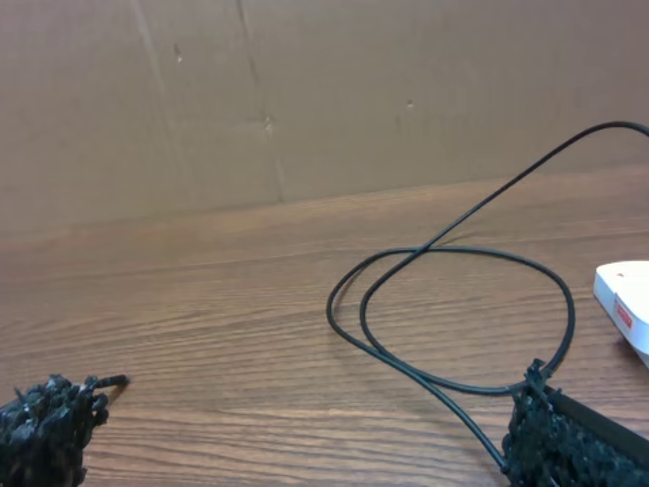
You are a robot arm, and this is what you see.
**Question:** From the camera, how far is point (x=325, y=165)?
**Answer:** ~0.620 m

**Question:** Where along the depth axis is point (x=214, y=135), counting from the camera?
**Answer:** ~0.621 m

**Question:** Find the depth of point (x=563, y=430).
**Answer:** ~0.080 m

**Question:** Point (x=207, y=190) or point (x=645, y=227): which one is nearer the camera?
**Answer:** point (x=645, y=227)

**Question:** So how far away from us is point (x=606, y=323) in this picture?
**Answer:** ~0.337 m

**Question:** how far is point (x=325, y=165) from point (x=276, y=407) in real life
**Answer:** ~0.379 m

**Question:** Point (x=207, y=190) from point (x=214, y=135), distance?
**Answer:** ~0.087 m

